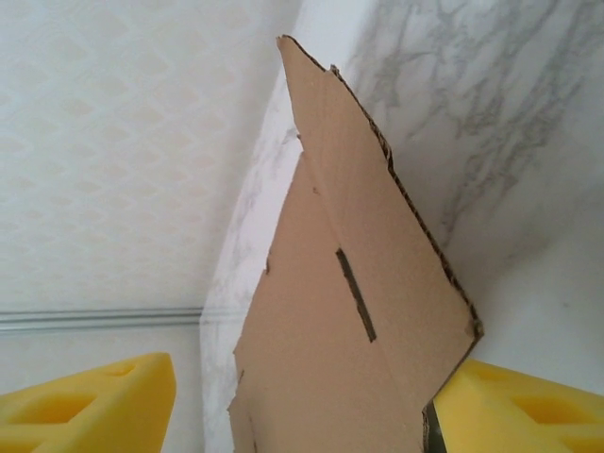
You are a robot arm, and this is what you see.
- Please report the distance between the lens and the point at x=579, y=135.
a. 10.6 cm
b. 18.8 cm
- a
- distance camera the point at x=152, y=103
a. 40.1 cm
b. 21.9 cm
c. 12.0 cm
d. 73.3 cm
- a
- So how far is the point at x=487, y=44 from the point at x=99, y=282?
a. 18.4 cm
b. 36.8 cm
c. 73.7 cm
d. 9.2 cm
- c
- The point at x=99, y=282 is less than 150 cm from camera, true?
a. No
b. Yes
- b
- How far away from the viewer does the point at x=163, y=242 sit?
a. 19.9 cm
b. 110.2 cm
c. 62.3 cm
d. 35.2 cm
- c
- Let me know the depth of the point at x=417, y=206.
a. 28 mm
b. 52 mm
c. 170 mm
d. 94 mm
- c
